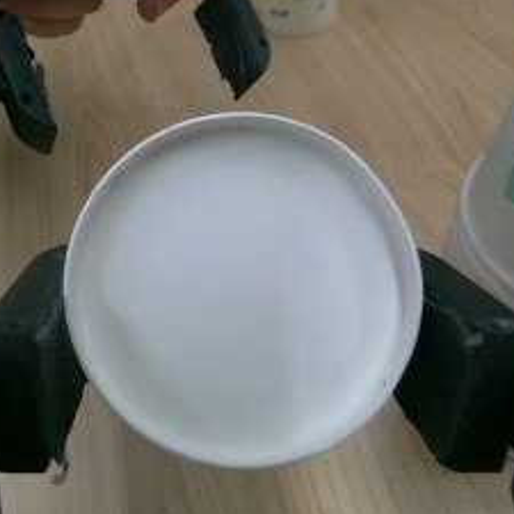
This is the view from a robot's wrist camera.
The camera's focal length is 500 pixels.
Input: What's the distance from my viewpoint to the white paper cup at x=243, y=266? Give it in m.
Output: About 0.078 m
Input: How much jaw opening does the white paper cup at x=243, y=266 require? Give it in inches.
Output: About 2.1 in
